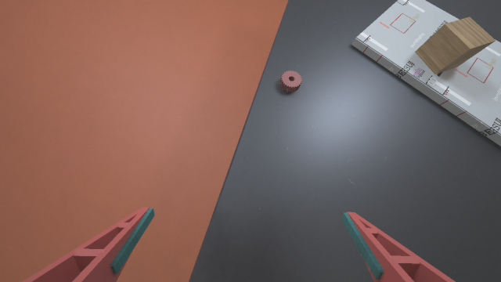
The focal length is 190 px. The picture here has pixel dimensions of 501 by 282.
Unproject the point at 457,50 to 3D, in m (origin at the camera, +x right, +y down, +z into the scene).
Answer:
(0.219, -0.096, 0.203)

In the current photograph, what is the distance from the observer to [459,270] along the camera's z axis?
162 mm

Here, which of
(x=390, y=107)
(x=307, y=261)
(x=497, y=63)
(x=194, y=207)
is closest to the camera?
(x=307, y=261)

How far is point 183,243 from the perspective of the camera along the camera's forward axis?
0.725 meters

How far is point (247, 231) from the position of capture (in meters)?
0.163

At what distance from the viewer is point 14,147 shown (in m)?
0.820

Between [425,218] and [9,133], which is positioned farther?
[9,133]

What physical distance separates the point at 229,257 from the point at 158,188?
74.2cm

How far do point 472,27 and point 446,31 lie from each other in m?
0.028

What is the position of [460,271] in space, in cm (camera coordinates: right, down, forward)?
(17.7, 11.1, 16.2)

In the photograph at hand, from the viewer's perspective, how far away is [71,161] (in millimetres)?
812

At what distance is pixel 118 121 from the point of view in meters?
0.893

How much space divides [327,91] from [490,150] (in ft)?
0.601

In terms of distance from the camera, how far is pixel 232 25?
45.98 inches

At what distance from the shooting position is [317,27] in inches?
10.28

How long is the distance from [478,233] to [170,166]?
0.860 meters

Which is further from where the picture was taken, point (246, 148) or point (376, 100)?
point (376, 100)
